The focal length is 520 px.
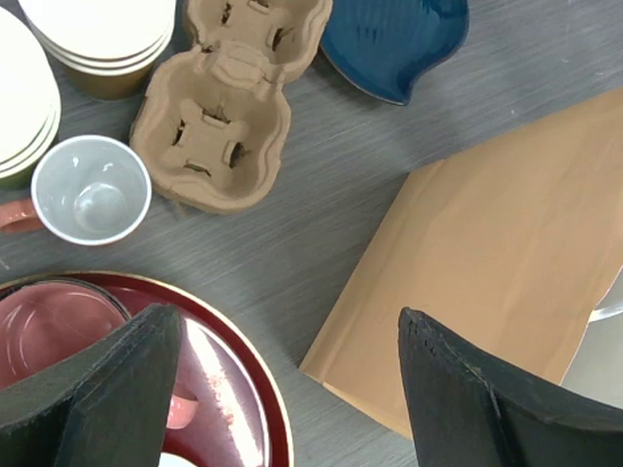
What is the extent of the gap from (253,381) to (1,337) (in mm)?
193

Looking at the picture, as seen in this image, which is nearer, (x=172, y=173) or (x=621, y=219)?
(x=621, y=219)

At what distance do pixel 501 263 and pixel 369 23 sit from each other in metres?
0.29

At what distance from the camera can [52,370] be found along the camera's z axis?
0.307 ft

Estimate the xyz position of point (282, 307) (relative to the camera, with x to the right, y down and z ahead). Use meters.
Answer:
(-0.025, 0.062, 0.436)

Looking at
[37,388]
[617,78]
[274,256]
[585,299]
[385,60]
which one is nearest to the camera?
[37,388]

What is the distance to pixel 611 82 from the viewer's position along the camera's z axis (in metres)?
0.59

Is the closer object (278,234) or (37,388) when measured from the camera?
(37,388)

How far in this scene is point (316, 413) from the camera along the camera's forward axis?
437mm

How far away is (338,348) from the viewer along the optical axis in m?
0.39

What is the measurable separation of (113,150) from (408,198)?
0.24 metres

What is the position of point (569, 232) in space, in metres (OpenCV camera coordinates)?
(0.117, 0.000, 0.239)

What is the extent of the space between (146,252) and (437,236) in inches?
8.68

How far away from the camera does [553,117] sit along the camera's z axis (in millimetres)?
309

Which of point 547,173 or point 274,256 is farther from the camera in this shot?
point 274,256

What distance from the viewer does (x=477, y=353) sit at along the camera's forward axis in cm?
10.5

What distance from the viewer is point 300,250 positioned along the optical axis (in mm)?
447

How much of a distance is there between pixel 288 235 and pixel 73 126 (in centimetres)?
19.0

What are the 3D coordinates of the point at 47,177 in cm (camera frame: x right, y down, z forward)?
(-16.5, -3.5, 32.1)

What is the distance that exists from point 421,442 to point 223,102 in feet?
1.08

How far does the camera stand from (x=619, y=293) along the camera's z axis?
34.7 cm

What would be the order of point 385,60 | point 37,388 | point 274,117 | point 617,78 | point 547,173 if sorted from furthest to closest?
point 617,78 > point 385,60 > point 274,117 > point 547,173 > point 37,388

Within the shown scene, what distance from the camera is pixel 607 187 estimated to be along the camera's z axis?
0.23 meters
